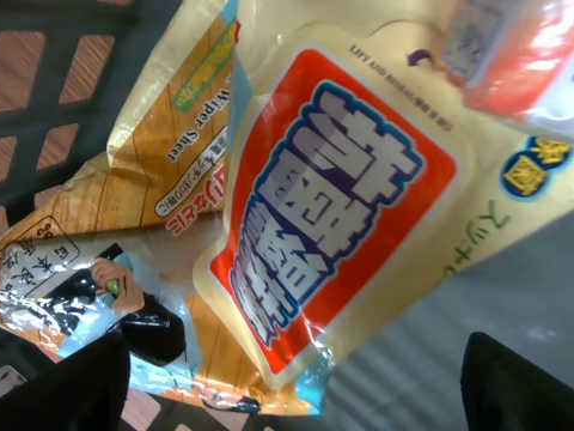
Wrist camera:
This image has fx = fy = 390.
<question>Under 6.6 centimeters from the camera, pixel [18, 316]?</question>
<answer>no</answer>
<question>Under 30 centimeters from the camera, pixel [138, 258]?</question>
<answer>yes</answer>
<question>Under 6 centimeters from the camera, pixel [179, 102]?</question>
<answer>no</answer>
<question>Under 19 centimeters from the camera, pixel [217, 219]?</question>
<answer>yes</answer>
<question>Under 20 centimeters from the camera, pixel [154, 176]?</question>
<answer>yes</answer>
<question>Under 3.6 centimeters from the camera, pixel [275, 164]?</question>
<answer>no</answer>
